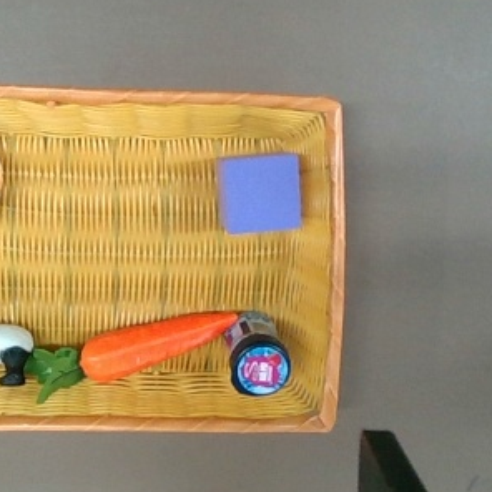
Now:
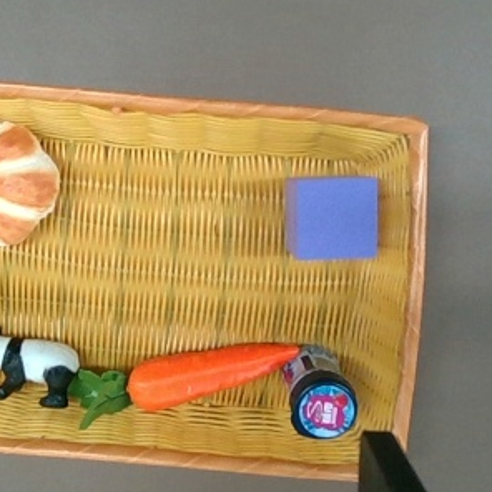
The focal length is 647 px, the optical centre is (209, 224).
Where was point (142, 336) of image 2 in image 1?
[91, 313]
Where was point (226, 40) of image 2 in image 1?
[153, 31]
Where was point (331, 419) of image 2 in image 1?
[267, 377]
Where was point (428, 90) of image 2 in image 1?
[343, 69]
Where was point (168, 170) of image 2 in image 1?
[105, 156]
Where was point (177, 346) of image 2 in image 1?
[124, 320]
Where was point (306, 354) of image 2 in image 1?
[244, 320]
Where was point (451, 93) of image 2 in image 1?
[365, 71]
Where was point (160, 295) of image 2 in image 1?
[106, 274]
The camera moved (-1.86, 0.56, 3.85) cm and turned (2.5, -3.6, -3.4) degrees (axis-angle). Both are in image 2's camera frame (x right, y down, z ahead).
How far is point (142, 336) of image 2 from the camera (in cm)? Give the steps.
In image 1: (91, 313)
Lens distortion: small
Without the rotation = (91, 313) rotated by (-2.5, 3.6, 3.4) degrees = (126, 335)
Disparity in x = 126 − 142 = -16 px
Pixels from centre = 126 − 209 = -83 px
Depth = (focal length × move right − pixels from centre × move ahead) / disparity = (647 × (-1.86) − (-83) × 3.85) / (-16) = (-1203.42 − (-319.55)) / (-16) = -883.87 / (-16) = 55.2 cm
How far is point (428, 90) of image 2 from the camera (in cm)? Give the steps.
In image 1: (343, 69)
Lens distortion: small
Without the rotation = (343, 69) rotated by (-2.5, 3.6, 3.4) degrees = (393, 106)
Disparity in x = 393 − 428 = -35 px
Pixels from centre = 393 − 209 = 184 px
Depth = (focal length × move right − pixels from centre × move ahead) / disparity = (647 × (-1.86) − 184 × 3.85) / (-35) = (-1203.42 − 708.4) / (-35) = -1911.82 / (-35) = 54.6 cm
